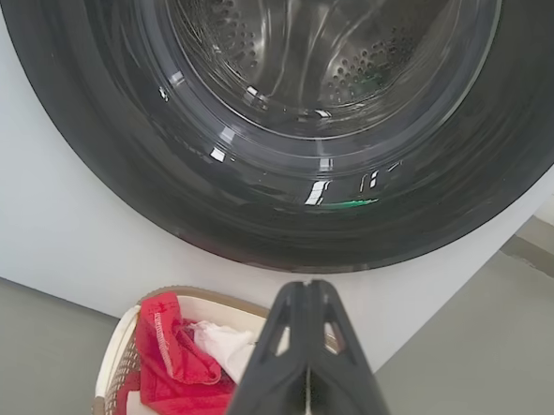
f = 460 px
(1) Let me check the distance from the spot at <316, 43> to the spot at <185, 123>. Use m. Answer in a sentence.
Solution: In the real scene, the spot at <316, 43> and the spot at <185, 123> are separated by 0.150 metres, point to point.
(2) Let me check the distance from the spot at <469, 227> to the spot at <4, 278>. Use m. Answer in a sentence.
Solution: In the real scene, the spot at <469, 227> and the spot at <4, 278> are separated by 0.596 metres, point to point.
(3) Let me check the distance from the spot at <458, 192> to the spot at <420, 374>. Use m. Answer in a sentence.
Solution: In the real scene, the spot at <458, 192> and the spot at <420, 374> are separated by 0.532 metres, point to point.
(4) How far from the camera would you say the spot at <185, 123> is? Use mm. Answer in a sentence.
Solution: The distance from the camera to the spot at <185, 123> is 464 millimetres.
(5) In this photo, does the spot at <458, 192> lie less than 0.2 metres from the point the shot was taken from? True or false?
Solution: false
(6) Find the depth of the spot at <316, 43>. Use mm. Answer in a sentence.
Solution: The spot at <316, 43> lies at roughly 456 millimetres from the camera.
